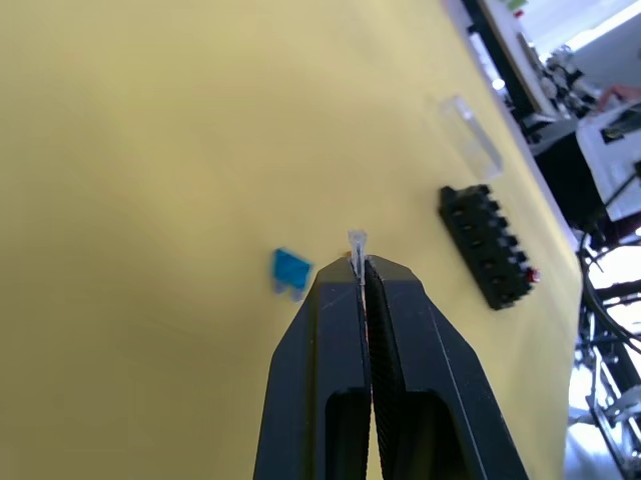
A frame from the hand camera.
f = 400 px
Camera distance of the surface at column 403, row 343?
0.064 m from the camera.
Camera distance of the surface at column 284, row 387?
0.061 m from the camera.
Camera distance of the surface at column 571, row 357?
0.404 m from the camera.
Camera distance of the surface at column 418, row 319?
0.069 m from the camera.
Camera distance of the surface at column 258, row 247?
0.152 m from the camera.
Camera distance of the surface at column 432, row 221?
0.290 m from the camera.
